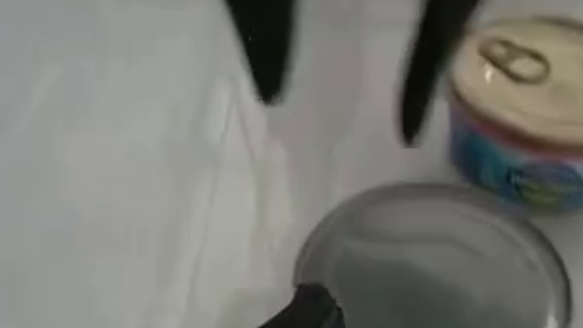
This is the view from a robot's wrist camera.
nearest pick (the spot at (x=419, y=105), the spot at (x=45, y=76)) = spot at (x=419, y=105)
the spot at (x=62, y=53) z-depth (m) = 0.339
Distance (the spot at (x=159, y=188), the spot at (x=419, y=105)) (m) = 0.132
sensor-to-spot at (x=97, y=278) distance (m) = 0.236
the spot at (x=201, y=76) depth from viewpoint (m) = 0.319
distance camera to the spot at (x=159, y=188) (m) = 0.266
viewer distance to the spot at (x=178, y=163) (m) = 0.276
range the spot at (x=62, y=53) to the spot at (x=97, y=278) (m) = 0.147
